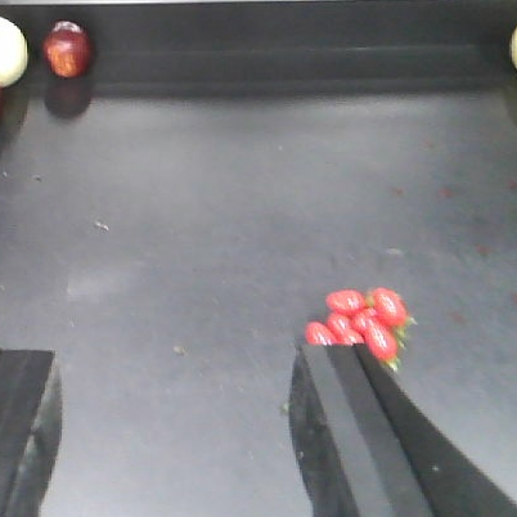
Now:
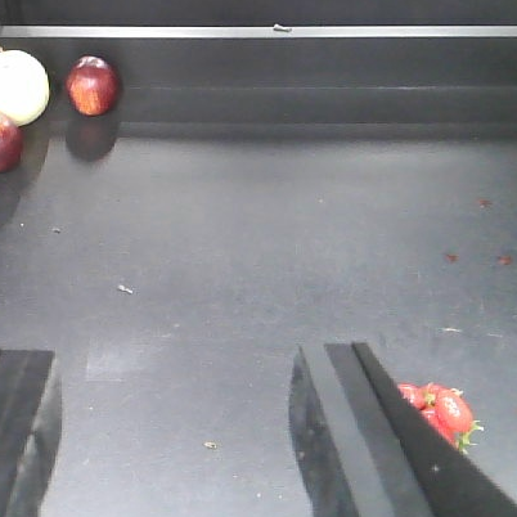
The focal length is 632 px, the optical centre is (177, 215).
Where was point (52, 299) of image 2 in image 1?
[34, 235]
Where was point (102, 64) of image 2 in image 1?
[76, 29]
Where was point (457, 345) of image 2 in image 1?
[399, 263]
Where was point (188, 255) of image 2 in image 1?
[159, 196]
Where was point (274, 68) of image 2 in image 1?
[238, 31]
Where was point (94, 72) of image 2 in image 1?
[69, 36]
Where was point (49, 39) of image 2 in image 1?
[27, 6]
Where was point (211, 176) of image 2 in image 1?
[180, 129]
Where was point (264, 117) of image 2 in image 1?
[229, 76]
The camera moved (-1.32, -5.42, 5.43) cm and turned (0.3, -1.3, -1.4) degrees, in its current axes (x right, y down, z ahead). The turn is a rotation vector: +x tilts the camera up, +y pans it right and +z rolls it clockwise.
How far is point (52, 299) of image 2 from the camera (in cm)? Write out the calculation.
In image 1: (34, 235)
Lens distortion: small
Corrected for the turn = (34, 235) rotated by (-0.3, 1.3, 1.4) degrees = (48, 235)
Parallax in y = 235 − 299 = -64 px
Pixels from centre = 235 − 215 = 20 px
Depth = (focal length × move down − pixels from centre × move ahead) ÷ parallax = (632 × (-5.42) − 20 × 5.43) ÷ (-64) = (-3425.44 − 108.6) ÷ (-64) = -3534.04 ÷ (-64) = 55.2 cm
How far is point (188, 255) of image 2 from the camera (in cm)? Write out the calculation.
In image 1: (159, 196)
Lens distortion: small
Corrected for the turn = (159, 196) rotated by (-0.3, 1.3, 1.4) degrees = (174, 199)
Parallax in y = 199 − 255 = -56 px
Pixels from centre = 199 − 215 = -16 px
Depth = (focal length × move down − pixels from centre × move ahead) ÷ parallax = (632 × (-5.42) − (-16) × 5.43) ÷ (-56) = (-3425.44 − (-86.88)) ÷ (-56) = -3338.56 ÷ (-56) = 59.6 cm
